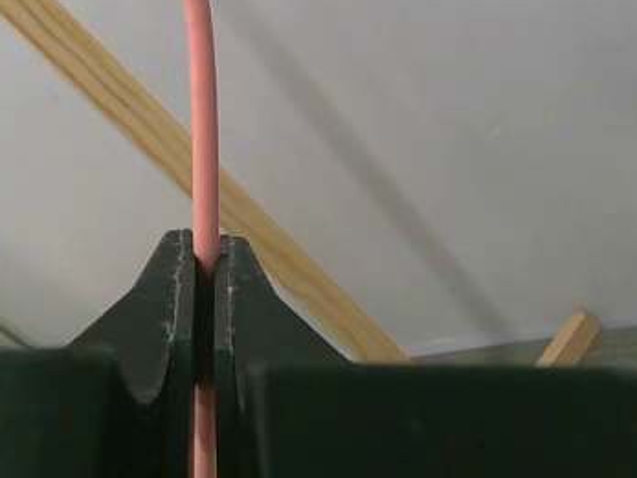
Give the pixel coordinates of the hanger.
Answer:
(201, 96)

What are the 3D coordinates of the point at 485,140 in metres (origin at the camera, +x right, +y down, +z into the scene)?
(0.109, -0.066, 0.489)

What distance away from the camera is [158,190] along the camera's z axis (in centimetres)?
60.7

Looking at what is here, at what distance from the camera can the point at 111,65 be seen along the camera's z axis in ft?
1.080

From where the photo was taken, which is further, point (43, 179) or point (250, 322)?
point (43, 179)

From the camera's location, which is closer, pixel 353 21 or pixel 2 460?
pixel 2 460

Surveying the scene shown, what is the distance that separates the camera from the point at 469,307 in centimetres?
63.3

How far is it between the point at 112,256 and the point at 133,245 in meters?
0.036

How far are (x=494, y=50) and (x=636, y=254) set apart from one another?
20.0 centimetres

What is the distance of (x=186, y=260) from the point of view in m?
0.127

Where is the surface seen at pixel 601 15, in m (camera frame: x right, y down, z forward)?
(0.153, -0.122, 0.402)

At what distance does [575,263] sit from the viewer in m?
0.562

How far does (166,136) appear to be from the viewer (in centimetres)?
35.2

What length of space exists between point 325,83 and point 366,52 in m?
0.039

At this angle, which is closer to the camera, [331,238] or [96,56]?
[96,56]

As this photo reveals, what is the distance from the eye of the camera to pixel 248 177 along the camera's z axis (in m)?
0.568

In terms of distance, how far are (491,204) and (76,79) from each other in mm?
320

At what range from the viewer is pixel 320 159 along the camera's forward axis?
534mm
